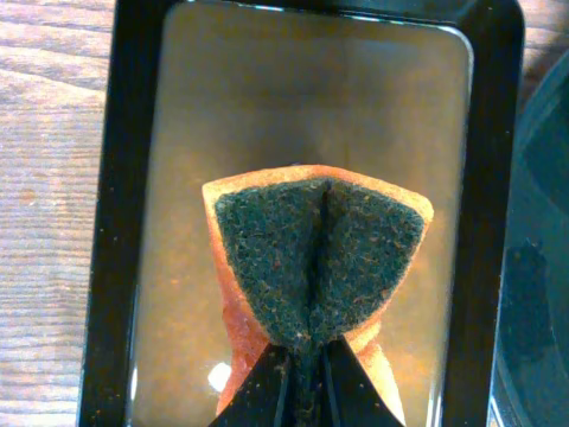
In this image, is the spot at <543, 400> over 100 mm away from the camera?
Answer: yes
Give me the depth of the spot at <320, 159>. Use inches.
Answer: 8.3 in
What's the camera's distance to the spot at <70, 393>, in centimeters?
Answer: 21.6 cm
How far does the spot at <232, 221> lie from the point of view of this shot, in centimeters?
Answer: 8.4 cm
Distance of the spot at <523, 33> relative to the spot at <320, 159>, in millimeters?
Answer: 113 mm
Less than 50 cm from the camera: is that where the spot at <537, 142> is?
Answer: yes
